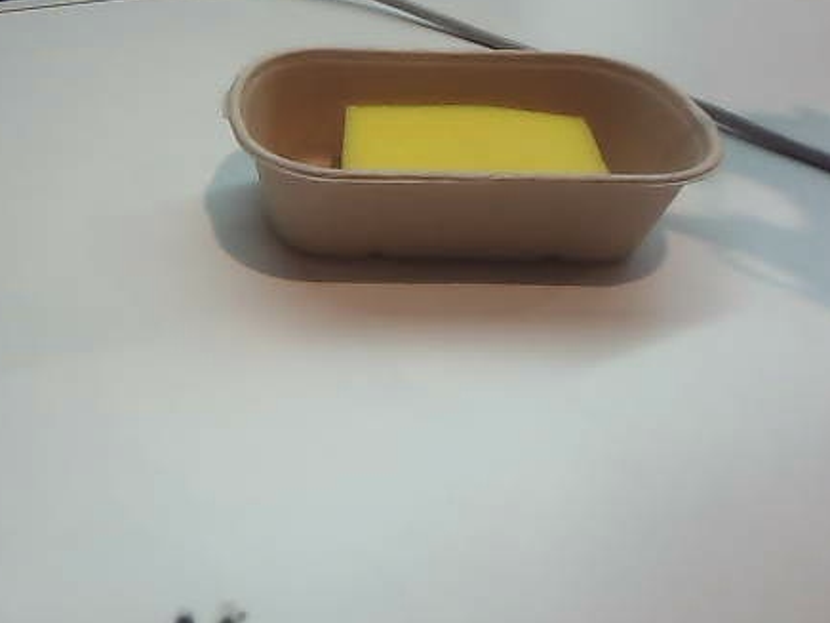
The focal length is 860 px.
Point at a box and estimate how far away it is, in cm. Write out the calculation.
Location: (467, 214)
Endpoints: (244, 149), (719, 155)
Span in the image = sqrt((719 - 244)^2 + (155 - 149)^2) = 475 px
Real span ≈ 17.2 cm
Depth = focal length * real span / span in the image = 860 * 17.2 / 475 = 31.1 cm
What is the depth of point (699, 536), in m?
0.24
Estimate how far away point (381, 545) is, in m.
0.24
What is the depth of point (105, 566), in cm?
23.0
